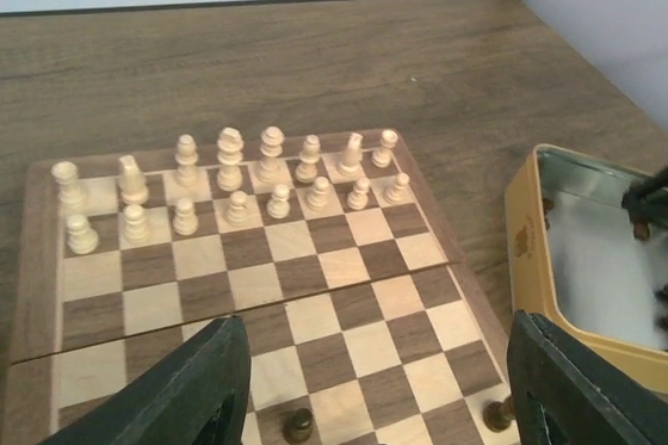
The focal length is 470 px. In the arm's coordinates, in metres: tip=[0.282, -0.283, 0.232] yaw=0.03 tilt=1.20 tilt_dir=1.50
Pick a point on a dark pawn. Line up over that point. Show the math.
Dark pawn: at (298, 426)
Where the gripper would land: below the image
Gap right in the image ≈ 0.005 m
Gap up in the image ≈ 0.028 m
Image right, in the arm's axes = (cos(yaw), sin(yaw)) = (cos(0.03), sin(0.03)) = (1.000, 0.030)
Image up, in the arm's axes = (-sin(yaw), cos(yaw)) = (-0.030, 1.000)
Move = gap right × image right + gap up × image up = 0.005 × (1.000, 0.030) + 0.028 × (-0.030, 1.000) = (0.004, 0.028) m
Target = tip + move = (0.282, -0.283) + (0.004, 0.028) = (0.286, -0.255) m
Length of the move = √(0.004² + 0.028²) = 0.028 m
Lined up before the move (within 0.02 m)? 0.028 ≥ 0.02, so no
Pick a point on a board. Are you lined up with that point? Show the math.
Board: at (394, 363)
Where the gripper would land: below the image
Gap right in the image ≈ 0.062 m
Gap up in the image ≈ 0.073 m
Image right, in the arm's axes = (cos(yaw), sin(yaw)) = (cos(0.03), sin(0.03)) = (1.000, 0.030)
Image up, in the arm's axes = (-sin(yaw), cos(yaw)) = (-0.030, 1.000)
Move = gap right × image right + gap up × image up = 0.062 × (1.000, 0.030) + 0.073 × (-0.030, 1.000) = (0.060, 0.075) m
Target = tip + move = (0.282, -0.283) + (0.060, 0.075) = (0.342, -0.208) m
Length of the move = √(0.060² + 0.075²) = 0.096 m
Lined up (within 0.02 m)? 0.096 ≥ 0.02, so no
